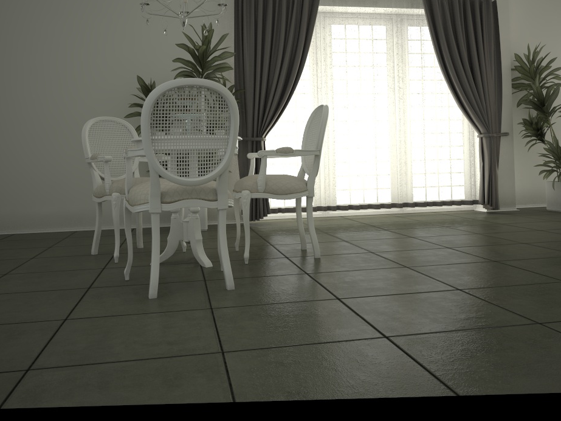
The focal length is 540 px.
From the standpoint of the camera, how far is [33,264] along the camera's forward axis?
12.2 ft

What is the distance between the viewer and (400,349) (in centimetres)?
185

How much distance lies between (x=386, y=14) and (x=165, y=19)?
8.46 feet

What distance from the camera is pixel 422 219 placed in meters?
5.92

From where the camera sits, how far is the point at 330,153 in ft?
20.3

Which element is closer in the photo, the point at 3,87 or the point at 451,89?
the point at 3,87

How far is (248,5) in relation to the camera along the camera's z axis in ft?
18.8

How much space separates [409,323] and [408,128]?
459 cm

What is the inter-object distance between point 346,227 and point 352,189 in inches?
50.5

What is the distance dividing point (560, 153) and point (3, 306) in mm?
5988

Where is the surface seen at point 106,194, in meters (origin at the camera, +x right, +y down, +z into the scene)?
(-1.22, -0.11, 3.76)

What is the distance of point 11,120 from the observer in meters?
5.58

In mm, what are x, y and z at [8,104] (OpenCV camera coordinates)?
(-2865, -1106, 5560)

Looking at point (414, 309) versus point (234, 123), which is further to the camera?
point (234, 123)

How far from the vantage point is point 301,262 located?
3521 mm

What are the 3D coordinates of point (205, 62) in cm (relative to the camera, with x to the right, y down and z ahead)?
(-72, -143, 509)

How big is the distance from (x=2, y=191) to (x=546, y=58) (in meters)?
6.87

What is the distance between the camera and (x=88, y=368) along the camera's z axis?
1757 mm

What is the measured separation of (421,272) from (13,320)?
6.82 feet

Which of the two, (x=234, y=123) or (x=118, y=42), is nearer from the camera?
(x=234, y=123)

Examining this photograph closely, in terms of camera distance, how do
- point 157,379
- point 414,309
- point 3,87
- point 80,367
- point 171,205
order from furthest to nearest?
point 3,87 → point 171,205 → point 414,309 → point 80,367 → point 157,379

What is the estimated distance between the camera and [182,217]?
4.06 m

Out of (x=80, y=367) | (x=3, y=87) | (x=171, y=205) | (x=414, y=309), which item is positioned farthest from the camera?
(x=3, y=87)
